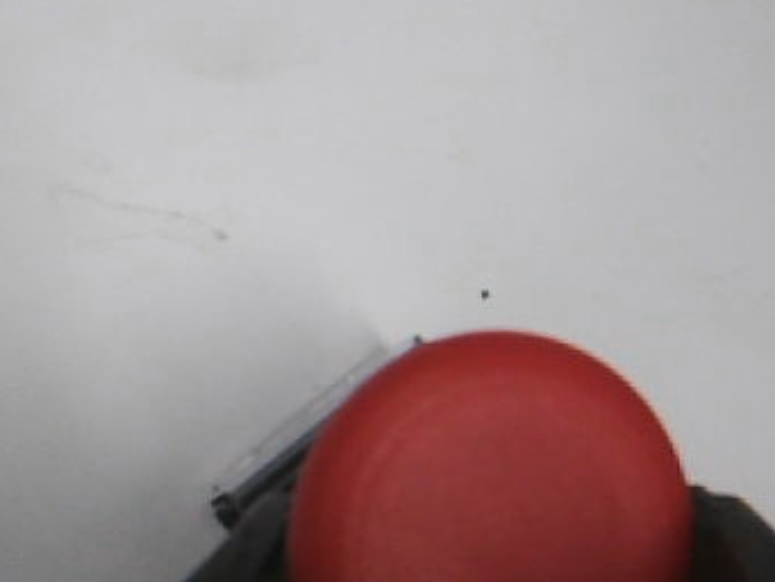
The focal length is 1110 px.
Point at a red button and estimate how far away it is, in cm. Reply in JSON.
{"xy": [492, 519], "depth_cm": 10.3}
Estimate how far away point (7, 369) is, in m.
0.153
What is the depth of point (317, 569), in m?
0.101
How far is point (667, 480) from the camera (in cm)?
10.9
